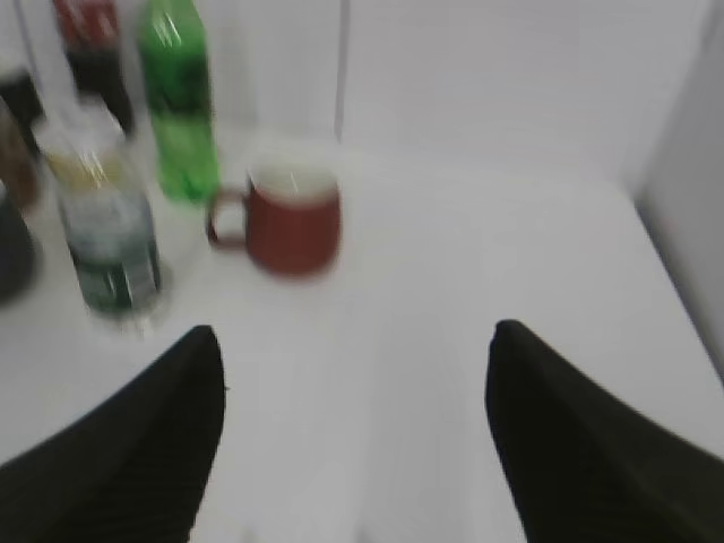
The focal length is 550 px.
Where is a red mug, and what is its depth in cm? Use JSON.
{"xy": [292, 204], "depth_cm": 43.2}
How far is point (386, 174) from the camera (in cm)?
62.3
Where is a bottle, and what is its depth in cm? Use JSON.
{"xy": [172, 34], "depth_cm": 46.2}
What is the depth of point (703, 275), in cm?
50.7
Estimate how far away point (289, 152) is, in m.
0.654
